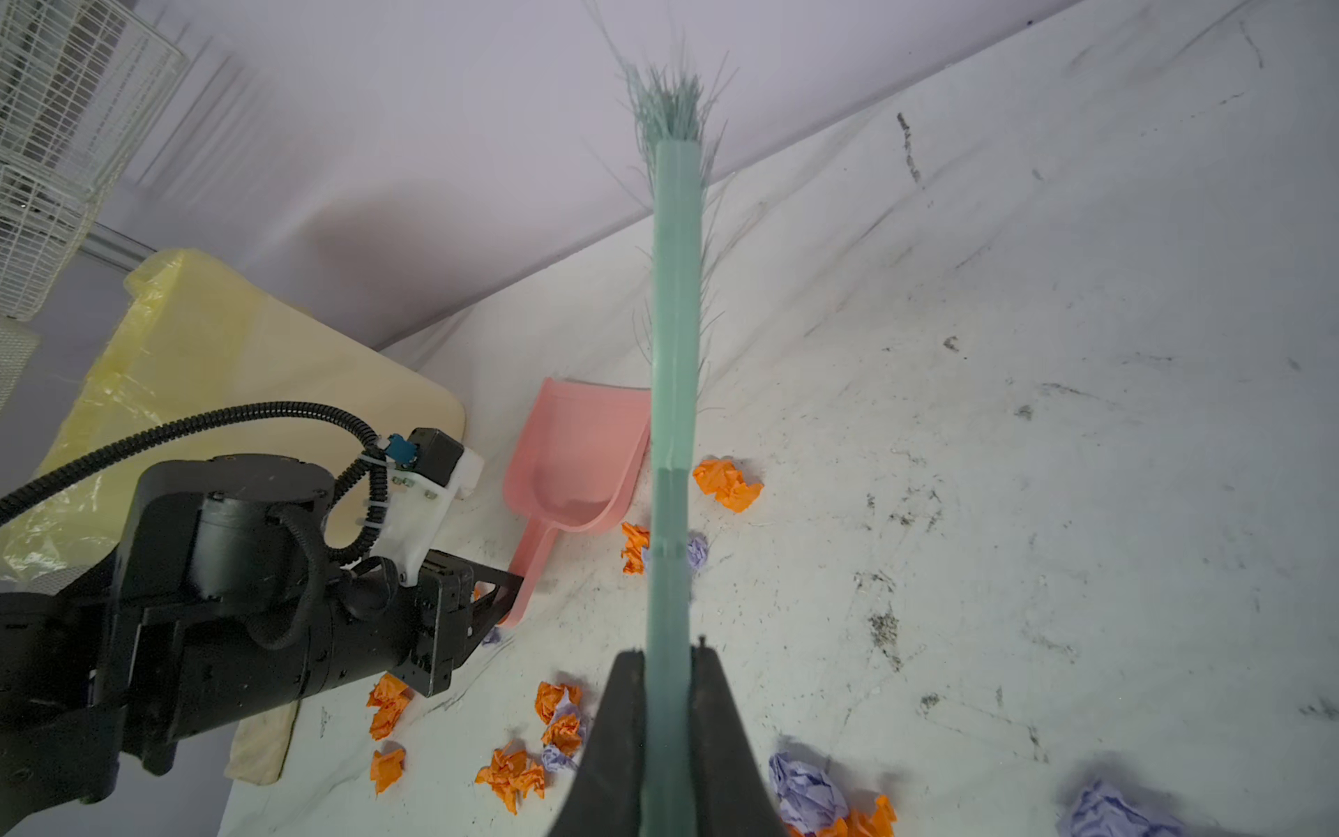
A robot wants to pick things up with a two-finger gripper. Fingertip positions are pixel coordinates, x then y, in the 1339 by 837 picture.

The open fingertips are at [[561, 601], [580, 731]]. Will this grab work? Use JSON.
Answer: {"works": false, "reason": "finger_hits_object"}

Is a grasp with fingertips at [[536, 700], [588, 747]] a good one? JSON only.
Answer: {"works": true}

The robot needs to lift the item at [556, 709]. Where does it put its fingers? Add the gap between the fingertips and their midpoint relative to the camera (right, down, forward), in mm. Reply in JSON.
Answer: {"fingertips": [[536, 729], [595, 719]], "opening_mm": 57, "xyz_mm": [-71, 220, 346]}

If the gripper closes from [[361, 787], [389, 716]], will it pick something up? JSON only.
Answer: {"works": false, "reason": "misses"}

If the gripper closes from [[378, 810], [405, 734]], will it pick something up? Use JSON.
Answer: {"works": true}

